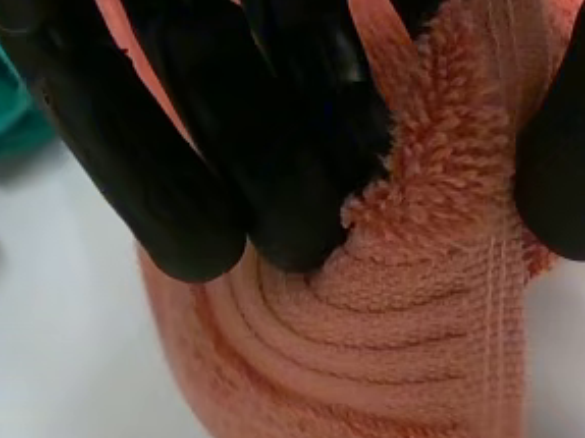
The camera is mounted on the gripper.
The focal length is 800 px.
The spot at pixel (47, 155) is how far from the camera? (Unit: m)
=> 0.286 m
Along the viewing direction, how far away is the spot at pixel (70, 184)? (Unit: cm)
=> 27.6 cm
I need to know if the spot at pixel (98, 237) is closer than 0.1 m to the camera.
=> no
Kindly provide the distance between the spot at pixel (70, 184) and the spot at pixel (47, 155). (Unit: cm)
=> 1.7 cm
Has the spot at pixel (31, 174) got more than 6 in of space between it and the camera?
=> yes
